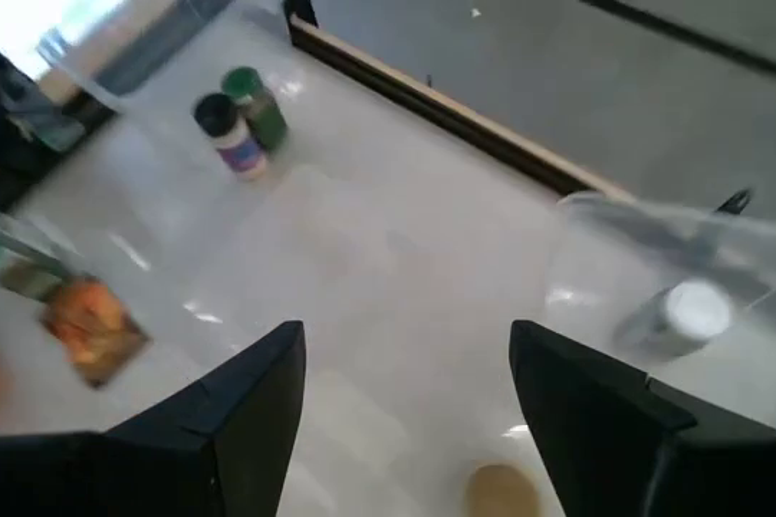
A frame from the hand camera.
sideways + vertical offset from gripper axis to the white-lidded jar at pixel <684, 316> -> right 0.229 m and down 0.110 m
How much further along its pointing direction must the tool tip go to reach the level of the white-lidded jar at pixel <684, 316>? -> 0.223 m
